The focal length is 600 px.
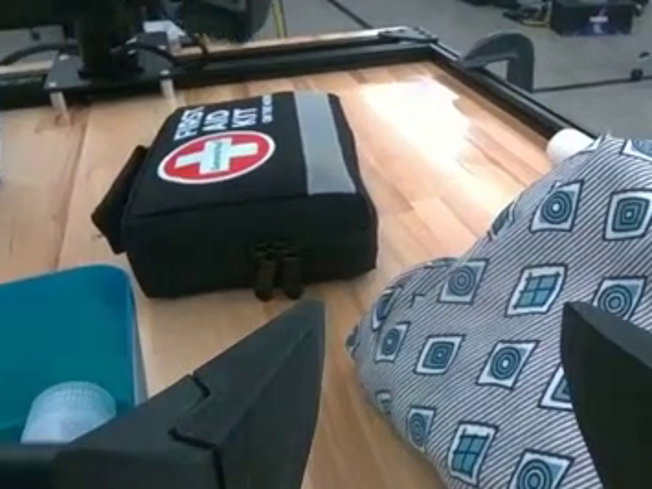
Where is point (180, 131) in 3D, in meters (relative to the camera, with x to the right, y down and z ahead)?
(-0.093, -0.074, 0.401)

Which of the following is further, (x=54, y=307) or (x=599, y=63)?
(x=599, y=63)

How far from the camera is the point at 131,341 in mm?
220

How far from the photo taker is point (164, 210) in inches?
12.43

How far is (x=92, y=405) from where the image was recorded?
0.249 meters

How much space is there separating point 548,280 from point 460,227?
0.620ft

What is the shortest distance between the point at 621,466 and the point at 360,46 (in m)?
0.699

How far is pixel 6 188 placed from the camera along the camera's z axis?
484 millimetres

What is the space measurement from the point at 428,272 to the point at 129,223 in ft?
0.520

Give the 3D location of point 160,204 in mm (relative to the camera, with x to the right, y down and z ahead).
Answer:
(-84, -21, 318)

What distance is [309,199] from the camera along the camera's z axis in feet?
1.035

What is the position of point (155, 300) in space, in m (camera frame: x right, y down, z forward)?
(-0.094, 0.031, 0.349)

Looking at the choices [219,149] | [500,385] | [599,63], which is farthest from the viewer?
[599,63]

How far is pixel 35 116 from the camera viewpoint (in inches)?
24.31

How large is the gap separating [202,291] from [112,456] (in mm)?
312

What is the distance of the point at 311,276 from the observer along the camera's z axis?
342 millimetres

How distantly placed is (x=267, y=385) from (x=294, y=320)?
0.024 m

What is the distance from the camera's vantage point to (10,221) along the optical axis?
43.8 cm

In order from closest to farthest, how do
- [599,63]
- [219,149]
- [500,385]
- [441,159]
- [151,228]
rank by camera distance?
1. [500,385]
2. [151,228]
3. [219,149]
4. [441,159]
5. [599,63]

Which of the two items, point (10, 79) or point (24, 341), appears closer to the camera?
point (24, 341)

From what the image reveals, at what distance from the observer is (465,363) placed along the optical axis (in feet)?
0.685

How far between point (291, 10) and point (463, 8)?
1343mm

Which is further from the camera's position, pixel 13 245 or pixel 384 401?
pixel 13 245
